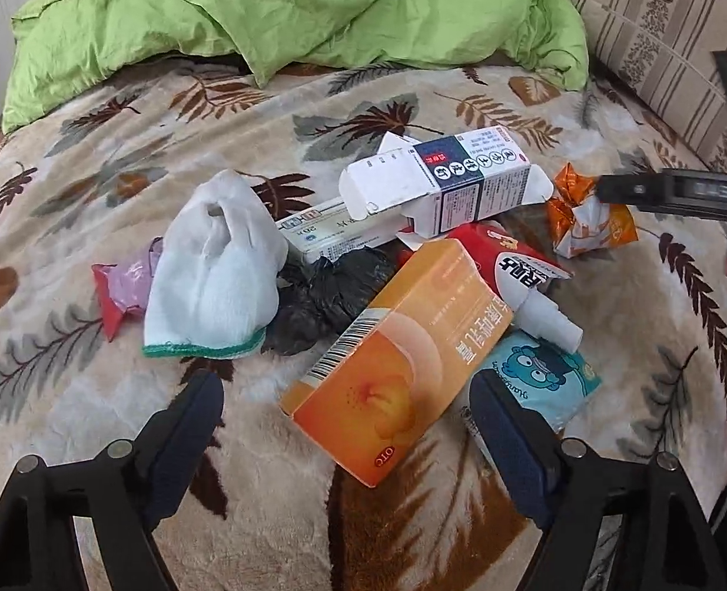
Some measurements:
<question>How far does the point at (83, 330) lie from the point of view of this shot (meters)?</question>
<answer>0.171</answer>
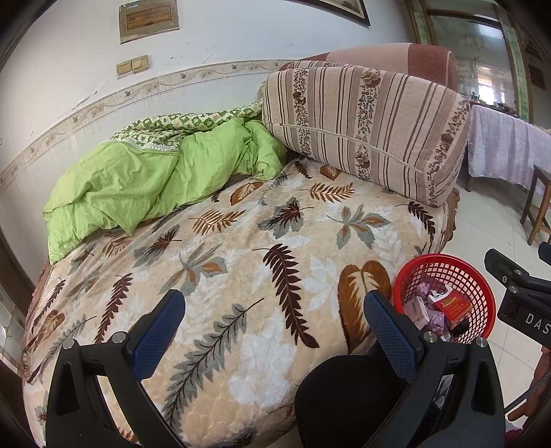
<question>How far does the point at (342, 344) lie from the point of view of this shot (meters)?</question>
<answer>0.263</answer>
